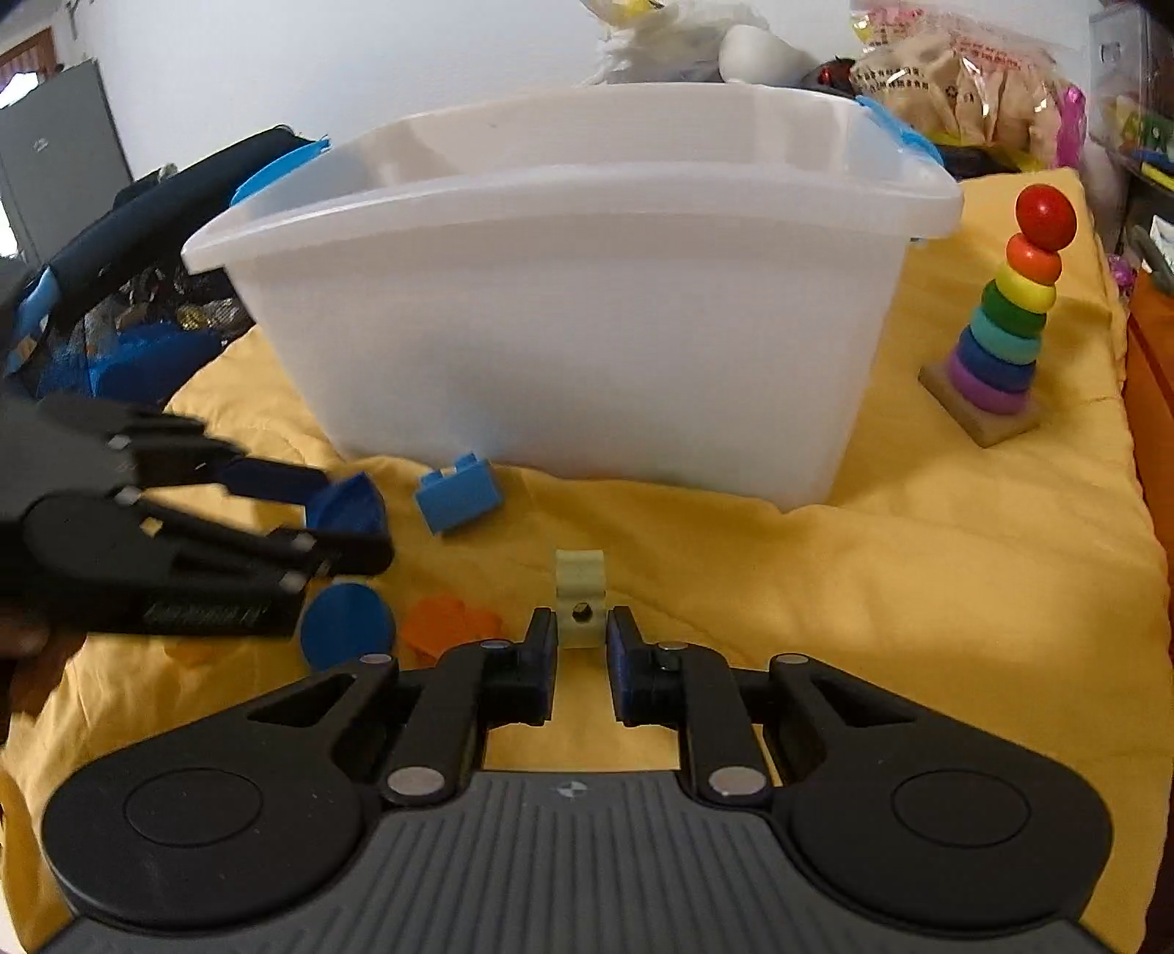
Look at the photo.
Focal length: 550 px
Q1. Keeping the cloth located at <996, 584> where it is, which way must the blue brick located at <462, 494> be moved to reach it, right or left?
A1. right

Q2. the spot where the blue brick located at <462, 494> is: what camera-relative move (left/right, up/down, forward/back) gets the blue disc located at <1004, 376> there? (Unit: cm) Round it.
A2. left: 26 centimeters, down: 6 centimeters and back: 0 centimeters

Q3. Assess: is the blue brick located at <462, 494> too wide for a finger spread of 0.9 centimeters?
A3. yes

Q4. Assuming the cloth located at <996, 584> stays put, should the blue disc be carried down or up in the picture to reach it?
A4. down

